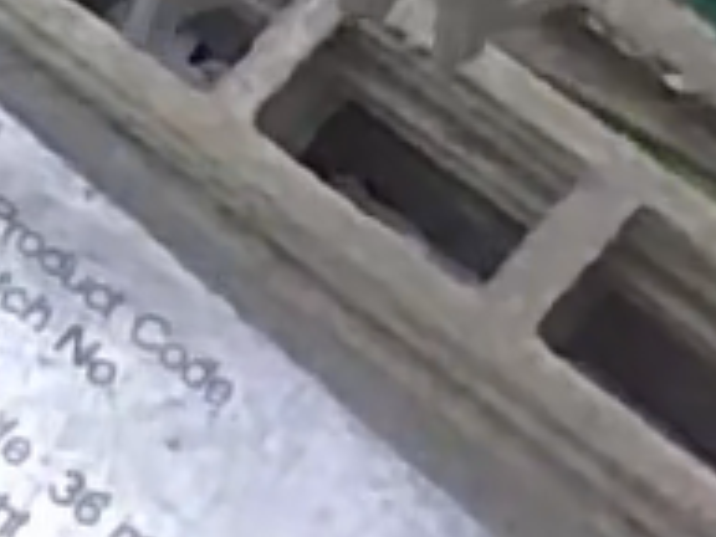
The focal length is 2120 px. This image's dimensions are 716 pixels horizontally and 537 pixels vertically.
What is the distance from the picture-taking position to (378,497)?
78.9 centimetres

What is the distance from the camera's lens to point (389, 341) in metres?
0.696

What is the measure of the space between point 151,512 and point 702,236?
0.238 m

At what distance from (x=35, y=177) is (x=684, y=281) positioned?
273mm

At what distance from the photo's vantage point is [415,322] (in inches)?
26.90

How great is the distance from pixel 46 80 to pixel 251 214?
0.090 metres

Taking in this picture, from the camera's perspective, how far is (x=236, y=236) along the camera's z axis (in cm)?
71.6

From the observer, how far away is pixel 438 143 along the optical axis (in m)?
0.751

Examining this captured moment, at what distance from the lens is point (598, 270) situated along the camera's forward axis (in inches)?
27.92

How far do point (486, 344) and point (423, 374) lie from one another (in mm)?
31

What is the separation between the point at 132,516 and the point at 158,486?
15 millimetres

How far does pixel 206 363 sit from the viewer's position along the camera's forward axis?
0.810 metres

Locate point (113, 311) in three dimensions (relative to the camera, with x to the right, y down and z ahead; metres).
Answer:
(-0.094, 0.016, 0.816)

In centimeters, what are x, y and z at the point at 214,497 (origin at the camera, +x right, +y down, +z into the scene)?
(-5.3, 8.5, 79.0)

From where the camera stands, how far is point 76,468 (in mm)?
792

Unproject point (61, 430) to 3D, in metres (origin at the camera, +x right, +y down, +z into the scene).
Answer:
(-0.111, 0.061, 0.796)

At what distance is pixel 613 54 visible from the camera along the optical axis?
808mm

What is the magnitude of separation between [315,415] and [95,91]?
158 mm
